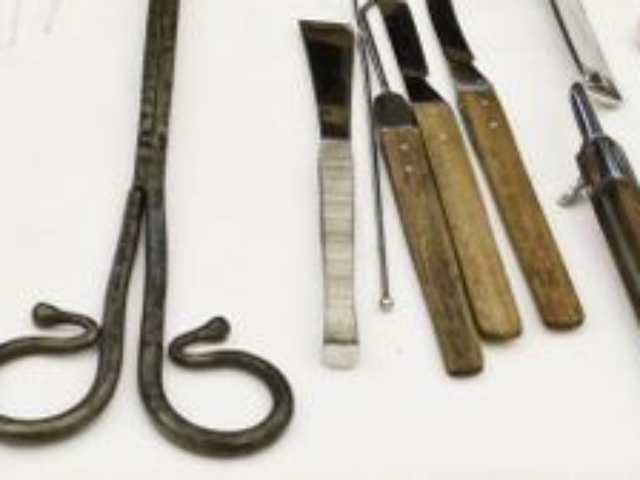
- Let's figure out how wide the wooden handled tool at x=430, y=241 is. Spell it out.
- Fourteen millimetres.
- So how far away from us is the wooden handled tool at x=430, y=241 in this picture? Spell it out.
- Eight hundred sixty-two millimetres.
